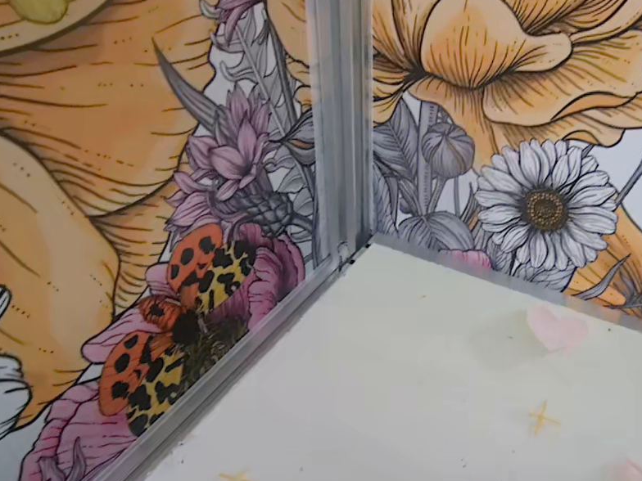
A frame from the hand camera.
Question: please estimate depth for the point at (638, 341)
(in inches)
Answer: 15.6 inches

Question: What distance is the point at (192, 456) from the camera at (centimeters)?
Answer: 35.6 centimeters

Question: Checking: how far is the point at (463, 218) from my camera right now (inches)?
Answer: 20.3 inches

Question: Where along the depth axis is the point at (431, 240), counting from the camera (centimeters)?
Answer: 54.8 centimeters

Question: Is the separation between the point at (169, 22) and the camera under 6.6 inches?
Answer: no

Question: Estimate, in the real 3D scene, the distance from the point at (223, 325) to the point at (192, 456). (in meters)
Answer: 0.131 meters

